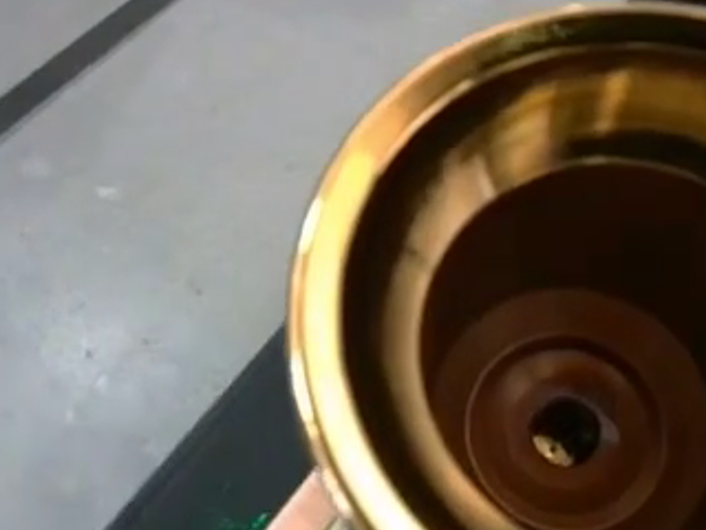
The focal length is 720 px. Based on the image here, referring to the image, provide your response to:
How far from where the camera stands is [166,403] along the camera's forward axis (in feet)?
3.89

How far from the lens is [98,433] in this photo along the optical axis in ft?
3.83

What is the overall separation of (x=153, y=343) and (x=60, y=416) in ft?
0.58

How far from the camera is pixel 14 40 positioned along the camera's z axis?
1.57 metres

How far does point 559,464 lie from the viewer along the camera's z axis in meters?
0.08

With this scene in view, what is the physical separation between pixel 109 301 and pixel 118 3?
0.69 metres

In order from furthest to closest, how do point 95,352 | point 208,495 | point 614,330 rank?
point 95,352
point 208,495
point 614,330

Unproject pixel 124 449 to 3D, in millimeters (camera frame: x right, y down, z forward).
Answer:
(-351, 289, 1153)

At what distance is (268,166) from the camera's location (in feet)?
4.59

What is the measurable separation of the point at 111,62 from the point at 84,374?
26.12 inches

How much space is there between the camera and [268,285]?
1279 mm

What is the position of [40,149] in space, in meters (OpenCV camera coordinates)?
(-0.577, -0.214, 1.439)

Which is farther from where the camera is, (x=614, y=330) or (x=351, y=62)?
(x=351, y=62)

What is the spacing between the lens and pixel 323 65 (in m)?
1.51

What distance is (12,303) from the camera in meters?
1.29

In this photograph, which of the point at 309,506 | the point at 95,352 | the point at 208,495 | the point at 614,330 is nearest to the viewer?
the point at 614,330

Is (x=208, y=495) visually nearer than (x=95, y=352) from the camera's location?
Yes

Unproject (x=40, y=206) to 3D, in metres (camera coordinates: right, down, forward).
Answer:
(-0.555, -0.103, 1.378)

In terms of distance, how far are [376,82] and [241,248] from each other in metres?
0.45

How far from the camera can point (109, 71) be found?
152.1 cm

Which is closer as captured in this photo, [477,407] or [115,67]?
[477,407]

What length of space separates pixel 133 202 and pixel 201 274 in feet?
0.67

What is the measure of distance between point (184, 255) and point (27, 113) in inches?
17.82
